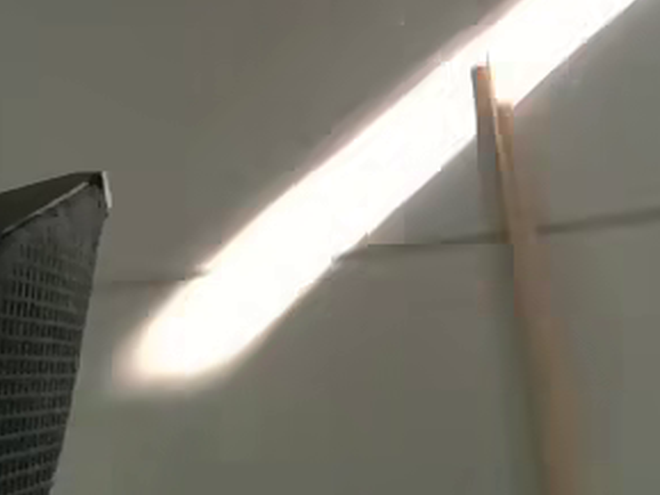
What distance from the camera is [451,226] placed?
0.23 metres

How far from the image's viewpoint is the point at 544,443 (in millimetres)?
197

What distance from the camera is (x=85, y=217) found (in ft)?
0.32

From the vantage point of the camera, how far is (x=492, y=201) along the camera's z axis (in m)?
0.24

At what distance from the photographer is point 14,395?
0.08 metres

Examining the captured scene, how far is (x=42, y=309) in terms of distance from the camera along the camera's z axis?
0.274ft

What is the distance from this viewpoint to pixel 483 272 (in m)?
0.23
